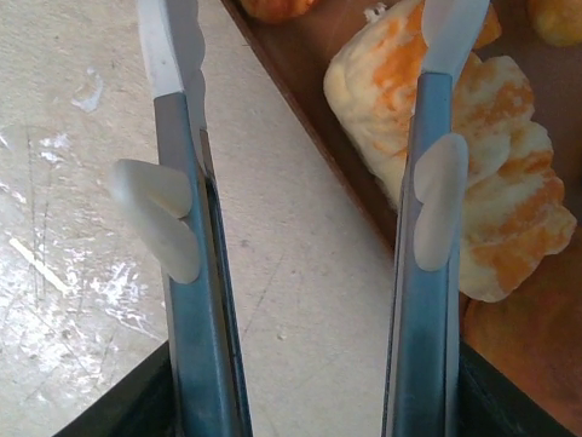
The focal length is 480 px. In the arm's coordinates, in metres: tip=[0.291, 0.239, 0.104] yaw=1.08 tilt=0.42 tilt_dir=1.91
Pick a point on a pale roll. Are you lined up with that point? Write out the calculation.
Pale roll: at (499, 149)
Where the gripper would land: (241, 239)
Error right in the picture ~ 0.076 m
Error up in the picture ~ 0.036 m
Picture right, in the arm's axes = (cos(yaw), sin(yaw)) = (cos(1.08), sin(1.08)) = (0.471, 0.882)
Picture up, in the arm's axes = (-sin(yaw), cos(yaw)) = (-0.882, 0.471)
Move = error right * picture right + error up * picture up = 0.076 * (0.471, 0.882) + 0.036 * (-0.882, 0.471) = (0.004, 0.084) m
Goal = tip + move = (0.291, 0.239) + (0.004, 0.084) = (0.295, 0.323) m
Distance to move = sqrt(0.004**2 + 0.084**2) = 0.084 m
Lined up (within 0.02 m)? 0.084 >= 0.02, so no
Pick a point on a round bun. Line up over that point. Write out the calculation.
Round bun: at (577, 332)
Where the gripper would land: (241, 239)
Error right in the picture ~ 0.119 m
Error up in the picture ~ -0.035 m
Picture right, in the arm's axes = (cos(yaw), sin(yaw)) = (cos(1.08), sin(1.08)) = (0.471, 0.882)
Picture up, in the arm's axes = (-sin(yaw), cos(yaw)) = (-0.882, 0.471)
Move = error right * picture right + error up * picture up = 0.119 * (0.471, 0.882) + (-0.035) * (-0.882, 0.471) = (0.087, 0.088) m
Goal = tip + move = (0.291, 0.239) + (0.087, 0.088) = (0.378, 0.327) m
Distance to move = sqrt(0.087**2 + 0.088**2) = 0.124 m
Lined up before moving (within 0.02 m)? 0.124 >= 0.02, so no
